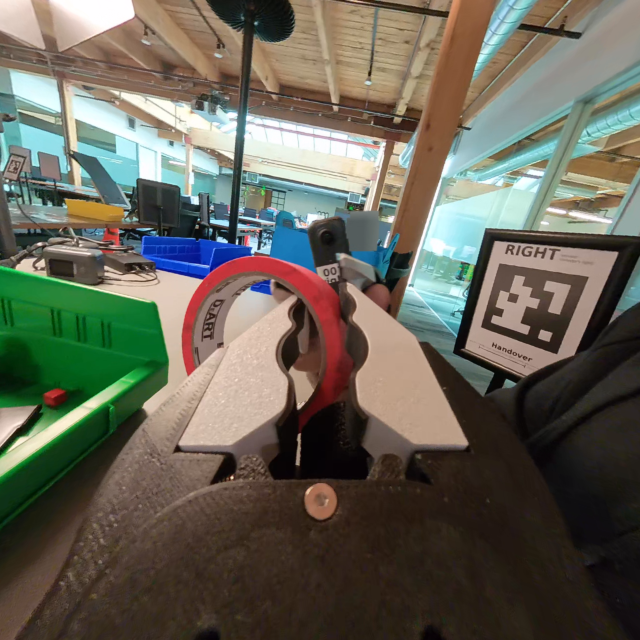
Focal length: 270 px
Q: distance from camera to the point at (515,35)? (Unit: centimeters) Leave out the unit.
A: 281.5
Q: distance from camera to the point at (294,273)? (Unit: centimeters) Leave out the unit.
A: 12.9
Q: distance from camera to the point at (218,384)? (Unit: centimeters) Leave out the unit.
A: 8.0
Q: distance from camera to the point at (73,377)? (Unit: centimeters) Leave out the unit.
A: 24.9
Q: distance from camera to the point at (46,524)? (Unit: centimeters) Leave out the unit.
A: 15.6
